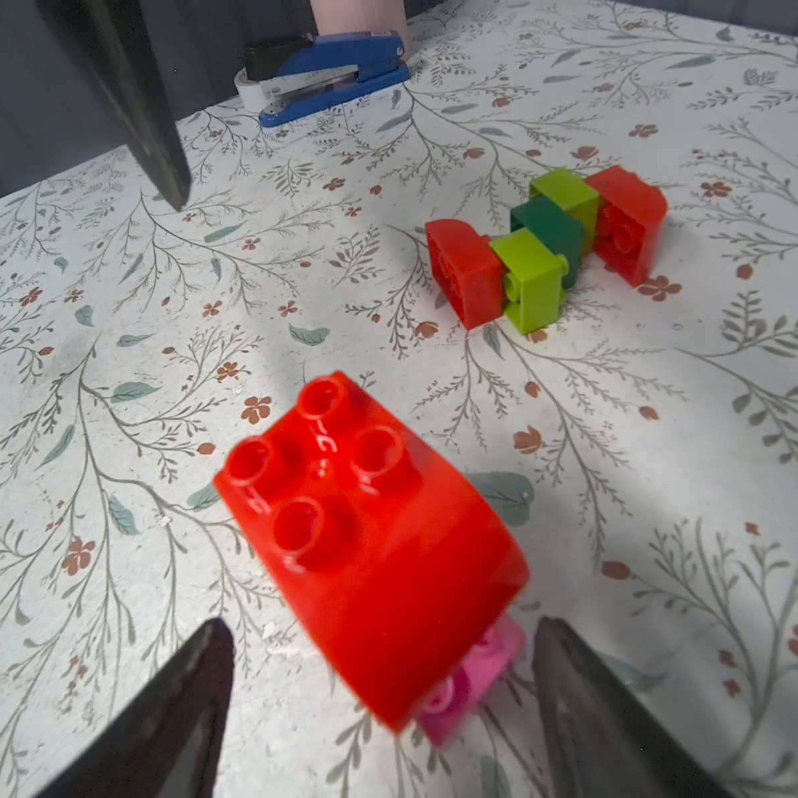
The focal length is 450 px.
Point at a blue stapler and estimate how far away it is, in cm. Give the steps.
Location: (307, 73)
Edges: (238, 93), (400, 39)
Apparent size = √((400 − 238)² + (93 − 39)²) = 171 px
Actual size ≈ 17.5 cm
Depth = focal length × actual size ÷ apparent size = 450 × 17.5 ÷ 171 = 46.1 cm
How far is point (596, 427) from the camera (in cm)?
17.7
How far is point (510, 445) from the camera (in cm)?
18.1
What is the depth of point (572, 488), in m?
0.17
